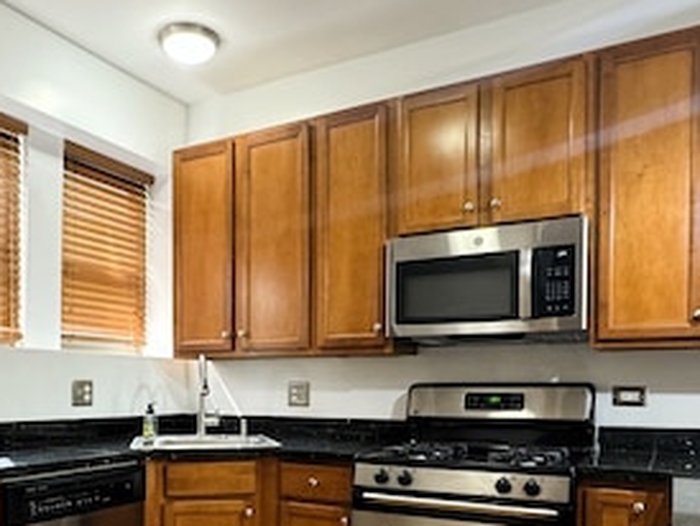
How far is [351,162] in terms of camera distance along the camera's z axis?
3069mm

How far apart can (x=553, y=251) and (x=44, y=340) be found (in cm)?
215

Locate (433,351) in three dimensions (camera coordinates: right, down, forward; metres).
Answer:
(0.36, 0.42, 3.03)

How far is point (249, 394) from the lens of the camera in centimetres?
344

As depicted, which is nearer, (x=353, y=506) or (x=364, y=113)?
(x=353, y=506)

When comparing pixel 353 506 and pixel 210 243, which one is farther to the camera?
pixel 210 243

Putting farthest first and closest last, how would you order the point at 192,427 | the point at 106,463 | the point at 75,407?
1. the point at 192,427
2. the point at 75,407
3. the point at 106,463

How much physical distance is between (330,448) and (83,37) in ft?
6.86

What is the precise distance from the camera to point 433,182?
9.47 feet

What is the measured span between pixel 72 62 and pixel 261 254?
1176mm

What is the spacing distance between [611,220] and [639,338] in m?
0.43

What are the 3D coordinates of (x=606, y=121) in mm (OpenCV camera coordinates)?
(901, -464, 2645)

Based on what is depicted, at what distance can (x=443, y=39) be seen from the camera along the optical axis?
3.29 metres

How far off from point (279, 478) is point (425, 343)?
0.87 meters

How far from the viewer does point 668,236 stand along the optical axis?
249cm

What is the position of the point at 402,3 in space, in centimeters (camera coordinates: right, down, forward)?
(19, -99, 300)

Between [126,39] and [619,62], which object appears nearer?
[619,62]

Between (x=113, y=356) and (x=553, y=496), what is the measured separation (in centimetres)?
207

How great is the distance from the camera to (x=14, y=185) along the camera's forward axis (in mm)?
2934

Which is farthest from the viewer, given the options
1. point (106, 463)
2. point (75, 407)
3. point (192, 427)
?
point (192, 427)

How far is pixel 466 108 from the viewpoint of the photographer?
288 cm

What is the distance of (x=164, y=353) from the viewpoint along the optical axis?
3.49 meters

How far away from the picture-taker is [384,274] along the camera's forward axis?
2877mm
